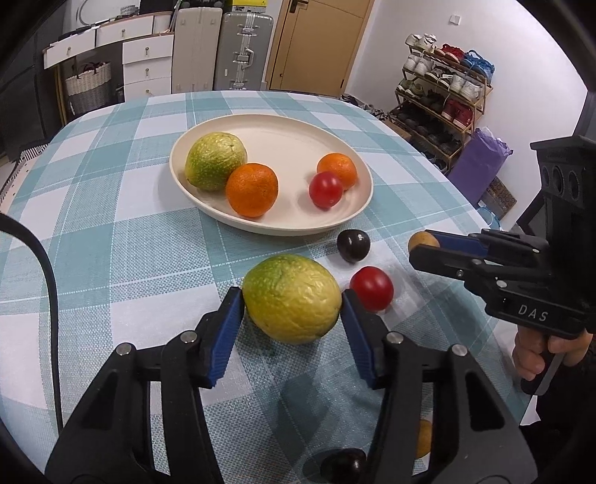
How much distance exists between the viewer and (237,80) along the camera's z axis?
1283 mm

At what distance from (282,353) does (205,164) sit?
14.0 centimetres

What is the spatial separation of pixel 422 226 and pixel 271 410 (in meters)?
0.232

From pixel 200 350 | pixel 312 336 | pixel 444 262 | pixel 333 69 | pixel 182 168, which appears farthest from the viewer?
pixel 333 69

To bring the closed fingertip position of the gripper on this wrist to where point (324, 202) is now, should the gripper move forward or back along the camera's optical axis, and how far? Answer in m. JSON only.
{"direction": "forward", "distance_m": 0.060}

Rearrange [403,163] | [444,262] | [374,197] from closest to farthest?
[444,262]
[374,197]
[403,163]

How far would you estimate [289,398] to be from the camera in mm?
102

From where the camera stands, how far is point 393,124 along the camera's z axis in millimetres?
1487

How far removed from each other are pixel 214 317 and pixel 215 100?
393 millimetres

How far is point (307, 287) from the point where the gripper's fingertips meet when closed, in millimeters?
33

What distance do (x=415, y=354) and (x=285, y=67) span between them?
2.331 meters

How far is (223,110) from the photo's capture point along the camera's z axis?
321 mm

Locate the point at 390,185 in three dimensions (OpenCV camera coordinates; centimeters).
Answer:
(12.7, -6.1, 27.0)

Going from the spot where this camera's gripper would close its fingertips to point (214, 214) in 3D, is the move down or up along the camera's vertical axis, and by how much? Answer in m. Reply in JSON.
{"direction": "up", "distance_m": 0.047}

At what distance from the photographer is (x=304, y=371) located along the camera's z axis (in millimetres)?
115

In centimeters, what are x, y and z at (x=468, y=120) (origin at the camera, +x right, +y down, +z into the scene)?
(114.5, -73.1, 101.5)

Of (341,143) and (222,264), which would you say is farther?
(341,143)

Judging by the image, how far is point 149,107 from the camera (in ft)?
0.979

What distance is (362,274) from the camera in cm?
14.1

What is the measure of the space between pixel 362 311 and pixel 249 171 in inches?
4.61

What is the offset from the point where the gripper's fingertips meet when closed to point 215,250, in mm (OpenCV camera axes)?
(-54, -23, 26)

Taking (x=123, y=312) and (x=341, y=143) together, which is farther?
(x=341, y=143)

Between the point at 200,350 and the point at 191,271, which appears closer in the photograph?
the point at 200,350

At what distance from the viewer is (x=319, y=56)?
1.752 m

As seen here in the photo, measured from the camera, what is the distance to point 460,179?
116.8 cm

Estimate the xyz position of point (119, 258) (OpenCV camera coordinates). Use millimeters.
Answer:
(-124, 18, 131)
